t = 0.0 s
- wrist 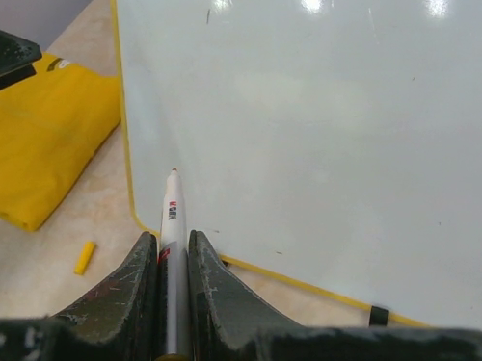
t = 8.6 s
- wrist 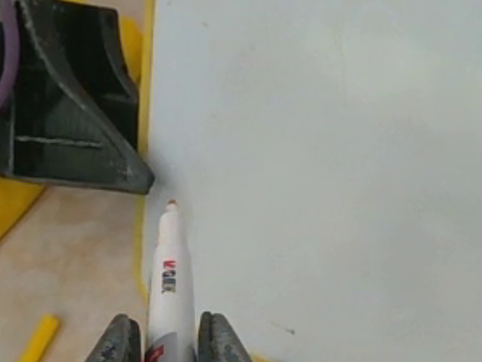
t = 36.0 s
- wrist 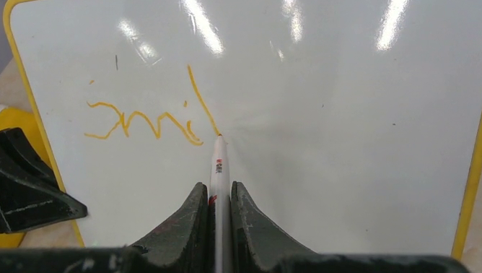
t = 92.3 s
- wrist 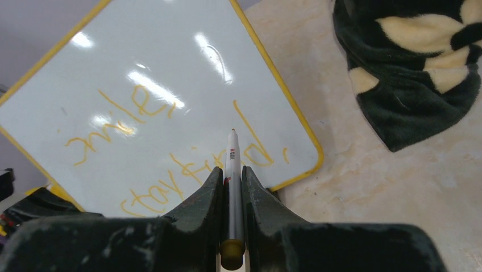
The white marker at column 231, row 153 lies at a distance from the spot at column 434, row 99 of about 25.0 cm.
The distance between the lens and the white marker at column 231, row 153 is 16.5 cm.
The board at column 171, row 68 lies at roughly 26.1 cm from the camera.
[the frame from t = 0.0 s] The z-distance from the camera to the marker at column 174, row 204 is 17.7 cm.
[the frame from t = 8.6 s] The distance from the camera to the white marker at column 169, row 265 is 17.0 cm.
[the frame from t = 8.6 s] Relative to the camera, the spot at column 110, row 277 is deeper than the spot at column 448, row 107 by 18.1 cm.
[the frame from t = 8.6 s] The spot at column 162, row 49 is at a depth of 39.5 cm.
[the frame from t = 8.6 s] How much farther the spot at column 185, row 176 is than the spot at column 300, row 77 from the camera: 5.8 cm.
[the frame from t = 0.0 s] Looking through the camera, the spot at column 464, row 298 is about 30.6 cm away.
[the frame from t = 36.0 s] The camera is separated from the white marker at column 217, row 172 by 16.1 cm.
